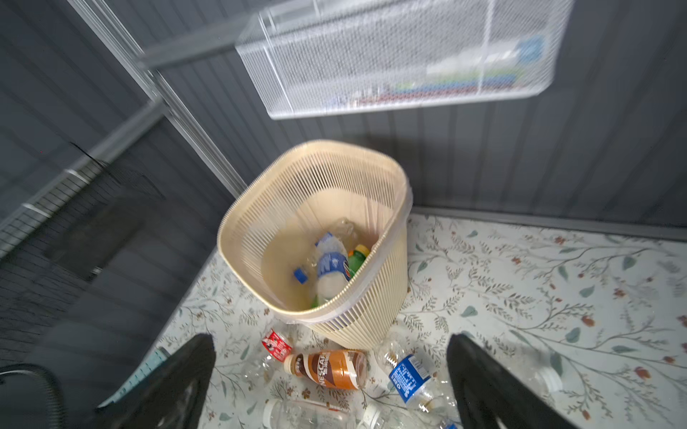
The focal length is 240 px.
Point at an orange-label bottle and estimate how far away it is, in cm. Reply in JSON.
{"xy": [337, 368], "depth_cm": 41.8}
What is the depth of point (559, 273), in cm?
44.8
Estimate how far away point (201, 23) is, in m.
0.48
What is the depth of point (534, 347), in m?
0.40
